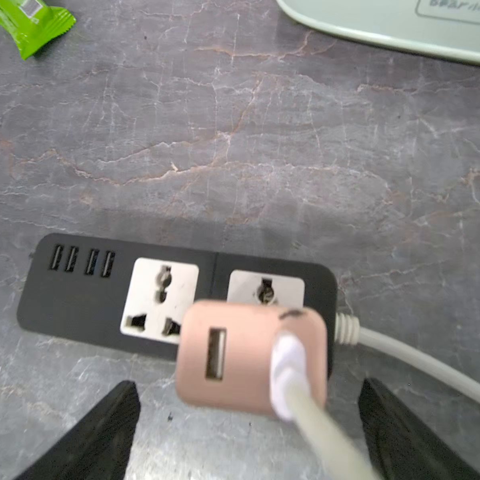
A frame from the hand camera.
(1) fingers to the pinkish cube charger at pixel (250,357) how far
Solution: 35 mm.
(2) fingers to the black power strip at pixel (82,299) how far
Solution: 95 mm.
